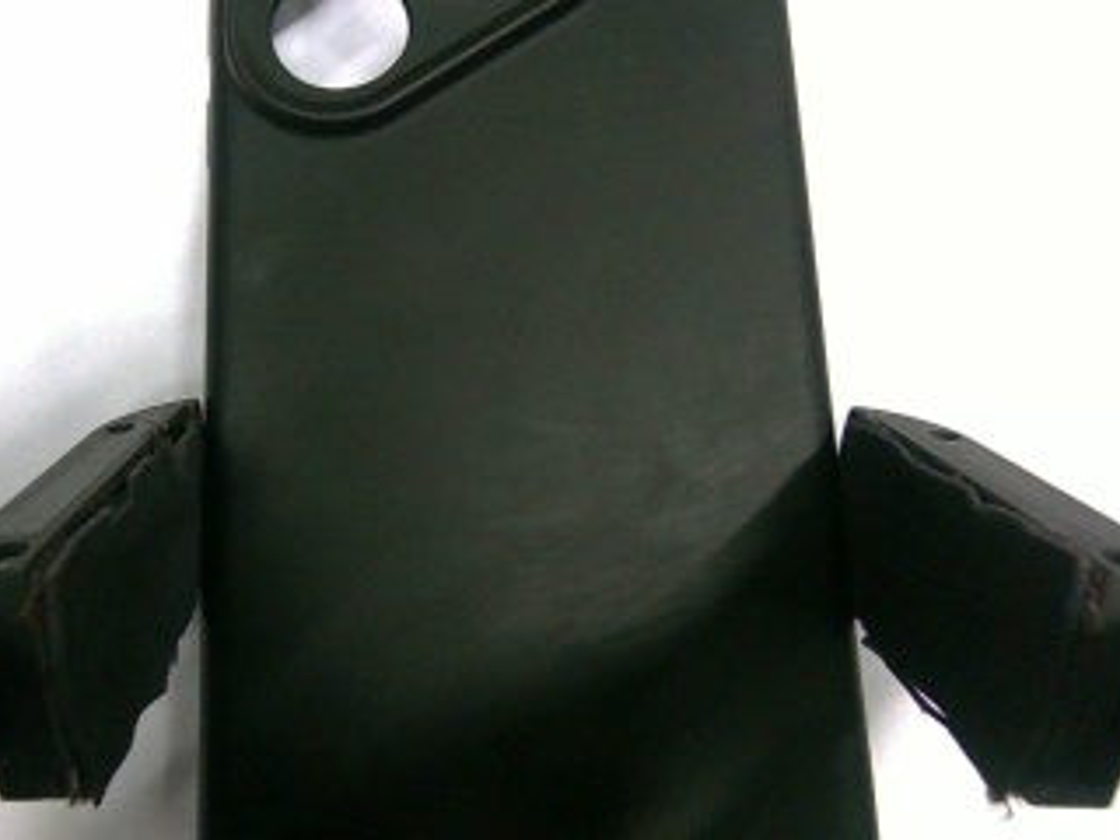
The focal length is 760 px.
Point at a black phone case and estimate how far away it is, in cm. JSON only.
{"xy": [533, 649], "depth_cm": 8.8}
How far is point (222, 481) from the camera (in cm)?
9.2
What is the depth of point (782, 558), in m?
0.086
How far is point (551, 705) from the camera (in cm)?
8.7
